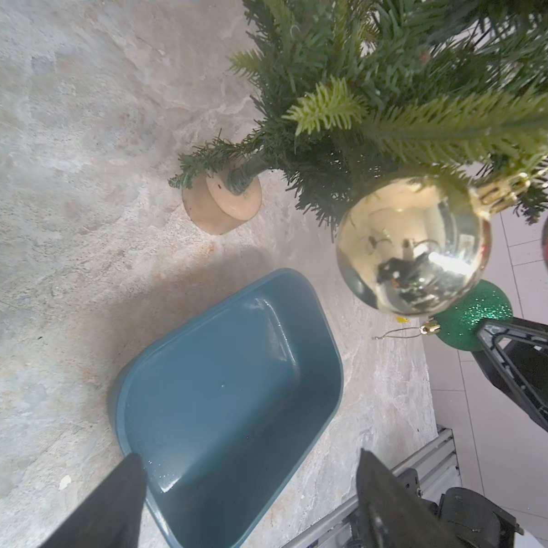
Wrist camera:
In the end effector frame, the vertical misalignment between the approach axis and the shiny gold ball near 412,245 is 5.0 cm up.
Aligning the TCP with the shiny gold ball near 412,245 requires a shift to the right.
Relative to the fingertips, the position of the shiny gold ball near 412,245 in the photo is higher.
